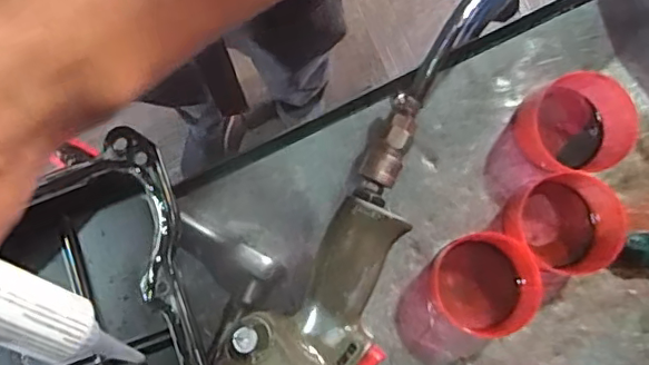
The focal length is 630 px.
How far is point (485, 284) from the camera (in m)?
0.404
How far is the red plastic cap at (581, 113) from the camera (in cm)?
43.3
